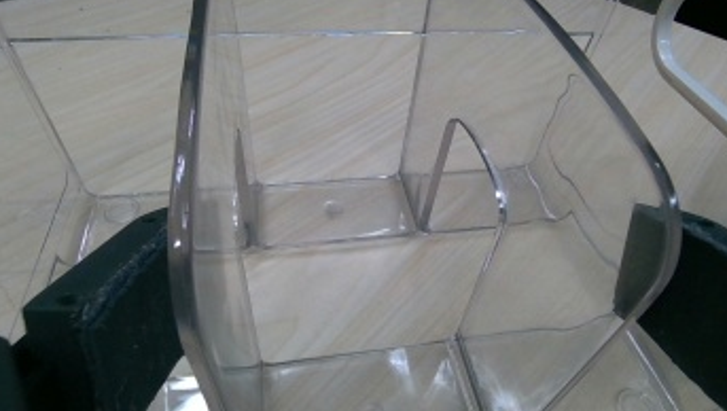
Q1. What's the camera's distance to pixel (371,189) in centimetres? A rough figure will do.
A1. about 25 cm

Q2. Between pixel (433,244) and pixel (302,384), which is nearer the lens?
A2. pixel (302,384)

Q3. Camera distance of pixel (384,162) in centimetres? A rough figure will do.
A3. about 26 cm

